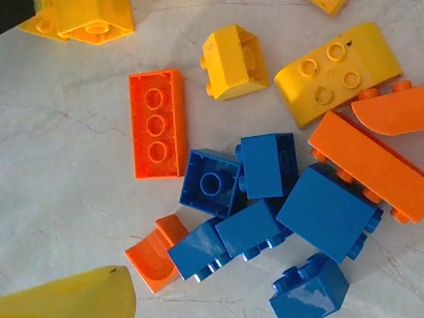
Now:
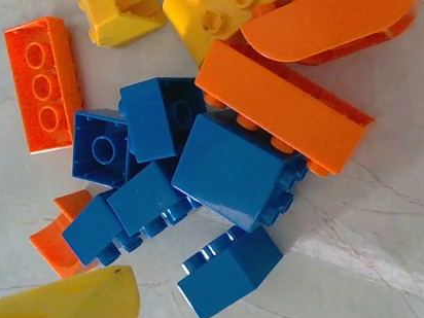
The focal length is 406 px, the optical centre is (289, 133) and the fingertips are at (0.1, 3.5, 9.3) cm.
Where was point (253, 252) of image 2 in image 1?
[336, 279]
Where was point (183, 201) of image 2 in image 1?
[282, 233]
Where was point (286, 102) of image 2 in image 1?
[382, 164]
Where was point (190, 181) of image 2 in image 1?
[294, 218]
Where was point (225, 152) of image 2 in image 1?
[327, 198]
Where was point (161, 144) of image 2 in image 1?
[271, 185]
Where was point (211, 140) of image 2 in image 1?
[316, 187]
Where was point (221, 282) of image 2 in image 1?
[309, 302]
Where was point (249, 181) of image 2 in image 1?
[344, 222]
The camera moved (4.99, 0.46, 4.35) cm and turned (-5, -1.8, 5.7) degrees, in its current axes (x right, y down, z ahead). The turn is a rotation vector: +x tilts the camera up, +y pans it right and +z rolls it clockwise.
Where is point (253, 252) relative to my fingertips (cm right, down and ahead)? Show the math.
Match in image 1: (336, 279)
Lens distortion: small
Without the rotation = (336, 279) rotated by (5, 1.8, -5.7) degrees = (360, 235)
Disparity in x = 360 - 253 = 107 px
Pixels from centre = 360 - 289 = 71 px
Depth = (focal length × move right - pixels from centre × move ahead) / disparity = (406 × 4.99 - 71 × 4.35) / 107 = (2025.94 - 308.85) / 107 = 1717.09 / 107 = 16.0 cm
Right of the camera = (x - centre x) × depth / focal length = (253 - 289) × 16.0 / 406 = -1.4 cm
Down from the camera = (y - centre y) × depth / focal length = (252 - 133) × 16.0 / 406 = 4.7 cm
From the fingertips = (right, down, depth) - fingertips = (-1.4, 4.7, 16.0) - (0.1, 3.5, 9.3) = (-1.5, 1.2, 6.7) cm
If I closed now, would that point be between the fingertips? no
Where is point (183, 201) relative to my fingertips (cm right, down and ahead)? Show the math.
Match in image 1: (282, 233)
Lens distortion: small
Without the rotation = (282, 233) rotated by (5, 1.8, -5.7) degrees = (303, 196)
Disparity in x = 303 - 183 = 120 px
Pixels from centre = 303 - 289 = 14 px
Depth = (focal length × move right - pixels from centre × move ahead) / disparity = (406 × 4.99 - 14 × 4.35) / 120 = (2025.94 - 60.9) / 120 = 1965.04 / 120 = 16.4 cm
Right of the camera = (x - centre x) × depth / focal length = (183 - 289) × 16.4 / 406 = -4.3 cm
Down from the camera = (y - centre y) × depth / focal length = (201 - 133) × 16.4 / 406 = 2.7 cm
From the fingertips = (right, down, depth) - fingertips = (-4.3, 2.7, 16.4) - (0.1, 3.5, 9.3) = (-4.4, -0.8, 7.1) cm
If I closed now, would that point be between the fingertips? no
